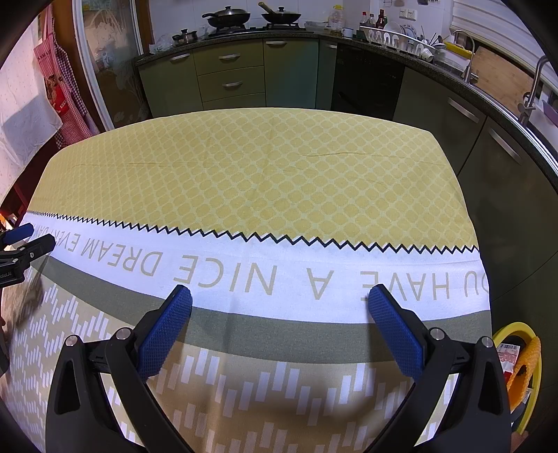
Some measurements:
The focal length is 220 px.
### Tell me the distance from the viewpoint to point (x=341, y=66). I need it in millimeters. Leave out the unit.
947

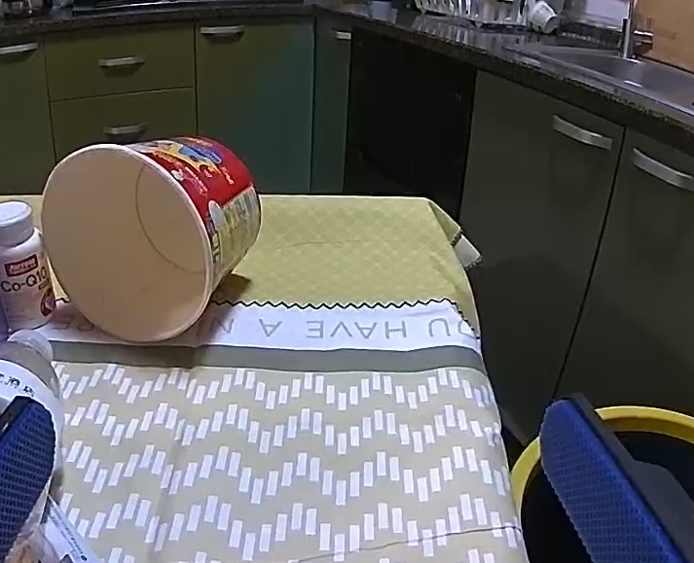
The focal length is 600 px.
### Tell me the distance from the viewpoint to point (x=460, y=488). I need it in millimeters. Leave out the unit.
292

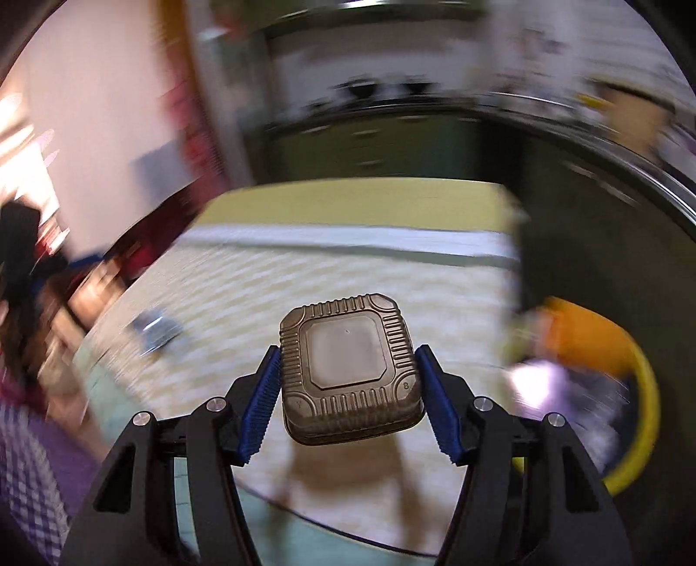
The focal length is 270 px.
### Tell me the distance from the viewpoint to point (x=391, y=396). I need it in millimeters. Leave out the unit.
98

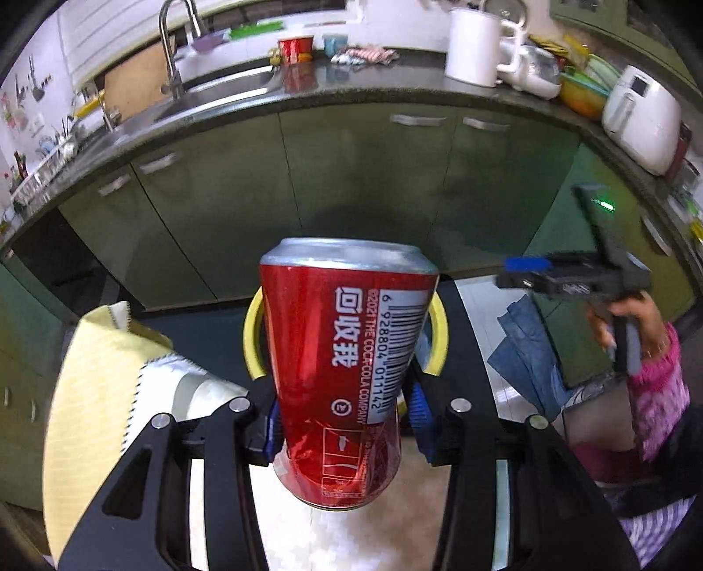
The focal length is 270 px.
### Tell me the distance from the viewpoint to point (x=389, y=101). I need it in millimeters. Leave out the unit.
471

